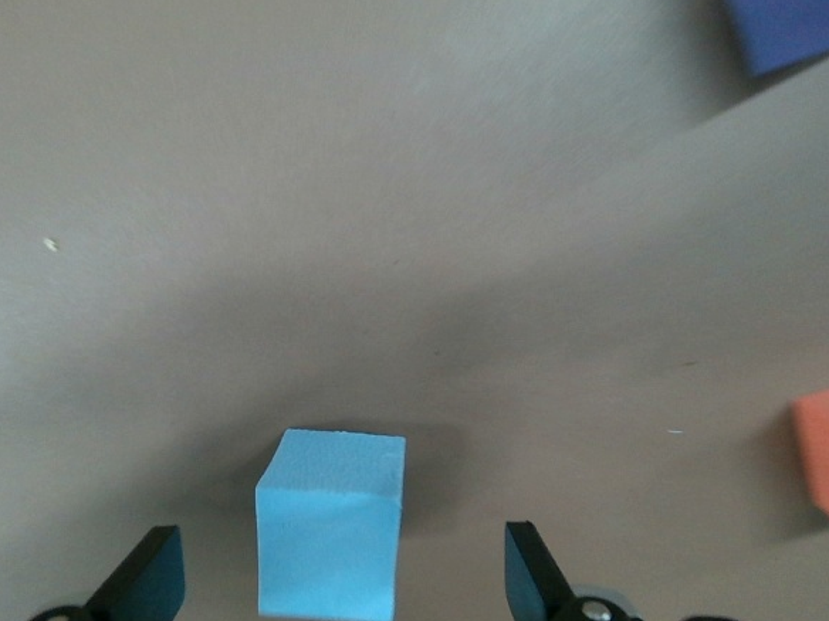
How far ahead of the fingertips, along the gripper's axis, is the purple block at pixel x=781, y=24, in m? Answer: roughly 0.050 m
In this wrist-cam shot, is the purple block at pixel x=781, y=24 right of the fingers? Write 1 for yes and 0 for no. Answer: 1
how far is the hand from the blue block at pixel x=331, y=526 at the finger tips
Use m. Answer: roughly 0.042 m
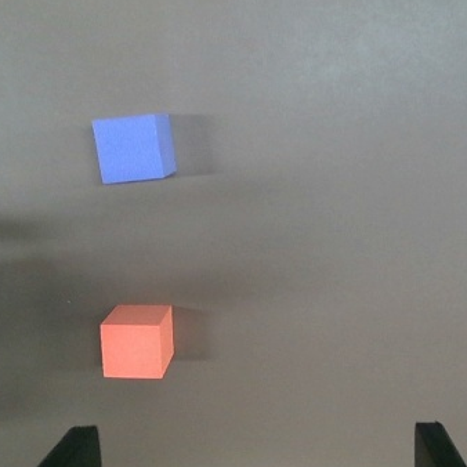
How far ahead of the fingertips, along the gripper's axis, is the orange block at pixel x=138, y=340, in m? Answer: roughly 0.381 m
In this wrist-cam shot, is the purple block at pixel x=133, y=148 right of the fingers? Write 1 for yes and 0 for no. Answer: 0
